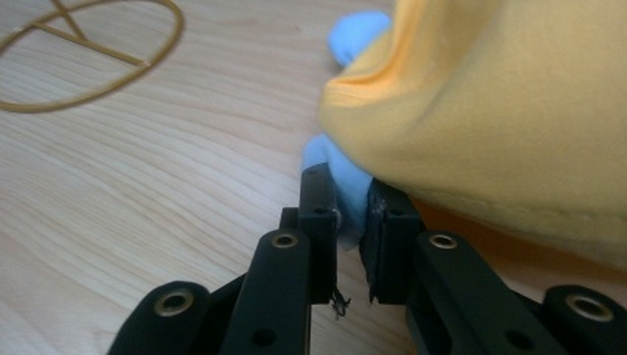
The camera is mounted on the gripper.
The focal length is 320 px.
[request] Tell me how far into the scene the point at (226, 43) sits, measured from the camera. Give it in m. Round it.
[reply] 0.25 meters
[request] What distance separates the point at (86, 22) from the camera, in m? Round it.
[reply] 0.29 meters
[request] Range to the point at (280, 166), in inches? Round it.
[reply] 7 inches
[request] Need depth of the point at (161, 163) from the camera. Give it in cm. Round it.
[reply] 18 centimeters
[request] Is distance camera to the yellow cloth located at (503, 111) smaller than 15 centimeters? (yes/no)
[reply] yes
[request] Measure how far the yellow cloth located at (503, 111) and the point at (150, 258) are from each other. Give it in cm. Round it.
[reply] 15 centimeters
